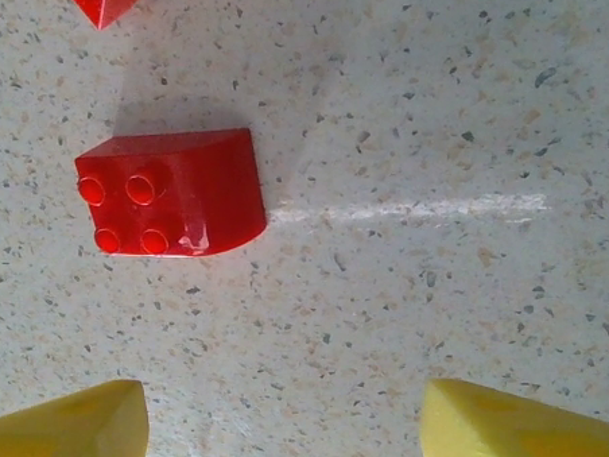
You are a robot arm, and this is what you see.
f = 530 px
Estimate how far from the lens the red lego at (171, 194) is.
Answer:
141mm
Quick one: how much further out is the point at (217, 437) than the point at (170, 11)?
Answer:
78mm
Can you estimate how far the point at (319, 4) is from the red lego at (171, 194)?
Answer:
62mm
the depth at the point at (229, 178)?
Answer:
146mm
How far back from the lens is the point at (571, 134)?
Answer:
126mm
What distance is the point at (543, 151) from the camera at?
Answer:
130mm
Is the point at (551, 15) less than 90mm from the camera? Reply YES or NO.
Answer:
NO
